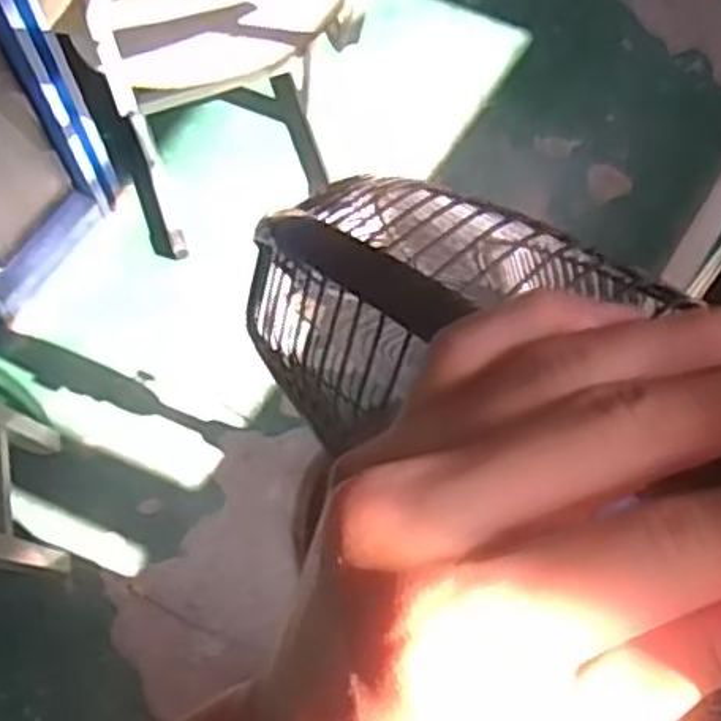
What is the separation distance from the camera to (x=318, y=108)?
5.500 feet

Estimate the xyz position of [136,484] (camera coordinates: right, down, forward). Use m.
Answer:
(-0.357, 0.198, 1.496)

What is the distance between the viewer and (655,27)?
1857mm

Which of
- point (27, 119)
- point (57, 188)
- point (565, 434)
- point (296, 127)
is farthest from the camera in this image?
point (296, 127)

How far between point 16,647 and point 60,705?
0.111m

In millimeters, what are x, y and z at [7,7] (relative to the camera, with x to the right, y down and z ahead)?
(-417, -417, 1098)

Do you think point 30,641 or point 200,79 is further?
point 200,79

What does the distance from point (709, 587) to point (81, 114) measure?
1353 mm

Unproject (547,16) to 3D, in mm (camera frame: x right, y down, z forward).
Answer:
(364, -672, 1868)

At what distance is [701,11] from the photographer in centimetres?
186.7

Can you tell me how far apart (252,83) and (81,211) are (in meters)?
0.449

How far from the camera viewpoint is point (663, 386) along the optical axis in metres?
0.188

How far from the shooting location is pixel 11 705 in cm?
139.0

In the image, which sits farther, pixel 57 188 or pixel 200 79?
pixel 200 79

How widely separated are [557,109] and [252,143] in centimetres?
57.5

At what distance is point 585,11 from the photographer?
1.871 m

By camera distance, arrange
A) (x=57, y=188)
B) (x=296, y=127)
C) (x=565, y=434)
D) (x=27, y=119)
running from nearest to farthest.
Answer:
1. (x=565, y=434)
2. (x=27, y=119)
3. (x=57, y=188)
4. (x=296, y=127)

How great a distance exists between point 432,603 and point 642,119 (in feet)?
5.813

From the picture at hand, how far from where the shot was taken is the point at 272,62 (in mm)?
1772

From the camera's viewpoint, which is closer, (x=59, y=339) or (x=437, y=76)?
(x=59, y=339)

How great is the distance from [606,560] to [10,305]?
1.484 metres

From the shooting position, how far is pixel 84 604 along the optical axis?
1.450 metres

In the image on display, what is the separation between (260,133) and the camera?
1.731m
